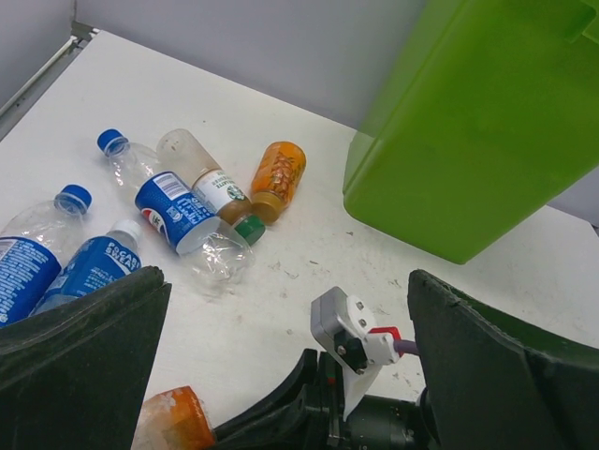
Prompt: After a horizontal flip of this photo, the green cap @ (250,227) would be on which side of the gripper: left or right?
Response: Right.

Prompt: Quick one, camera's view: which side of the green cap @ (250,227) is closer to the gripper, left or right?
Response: Right.

